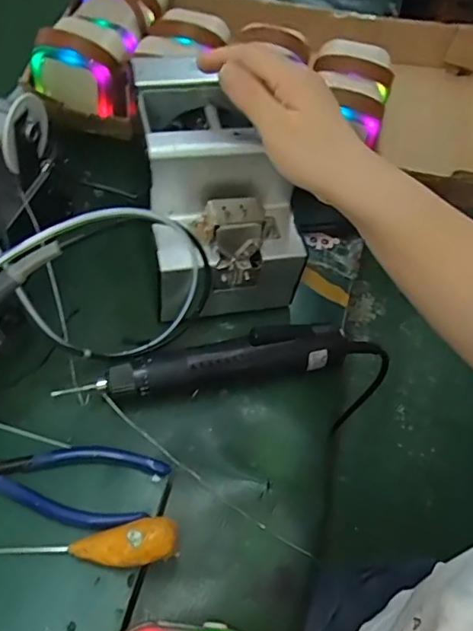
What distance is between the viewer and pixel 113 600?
322 millimetres

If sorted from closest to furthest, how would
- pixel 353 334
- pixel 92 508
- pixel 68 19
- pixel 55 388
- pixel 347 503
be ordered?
pixel 92 508 < pixel 55 388 < pixel 68 19 < pixel 347 503 < pixel 353 334

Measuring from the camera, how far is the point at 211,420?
1.379 feet

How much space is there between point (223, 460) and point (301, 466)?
0.207ft

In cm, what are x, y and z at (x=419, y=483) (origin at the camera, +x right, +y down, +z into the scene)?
(40.2, 37.2, 116.3)

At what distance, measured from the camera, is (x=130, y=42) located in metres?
0.58

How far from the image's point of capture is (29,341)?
0.44 metres

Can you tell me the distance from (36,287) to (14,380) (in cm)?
8.0

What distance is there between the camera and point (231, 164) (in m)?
0.43

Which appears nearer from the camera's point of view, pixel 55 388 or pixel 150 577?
pixel 150 577

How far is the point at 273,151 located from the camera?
0.37m

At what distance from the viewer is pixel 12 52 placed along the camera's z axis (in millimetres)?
785

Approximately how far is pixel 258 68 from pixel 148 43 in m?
0.27

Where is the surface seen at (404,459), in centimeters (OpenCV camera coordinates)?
(38.0, 32.8, 119.8)

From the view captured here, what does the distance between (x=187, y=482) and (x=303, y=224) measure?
29.1 centimetres

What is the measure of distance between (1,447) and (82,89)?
0.39m

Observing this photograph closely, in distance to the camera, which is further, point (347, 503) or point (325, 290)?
point (347, 503)

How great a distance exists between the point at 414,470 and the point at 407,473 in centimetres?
1.9

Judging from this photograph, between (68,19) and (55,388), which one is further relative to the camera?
(68,19)

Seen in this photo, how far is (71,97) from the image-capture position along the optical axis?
568 mm

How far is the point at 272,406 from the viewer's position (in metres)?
0.44

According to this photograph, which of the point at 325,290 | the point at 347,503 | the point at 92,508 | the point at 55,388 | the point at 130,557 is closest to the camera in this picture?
the point at 130,557

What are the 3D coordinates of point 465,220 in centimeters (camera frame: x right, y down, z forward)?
(16.5, -6.8, 38.7)
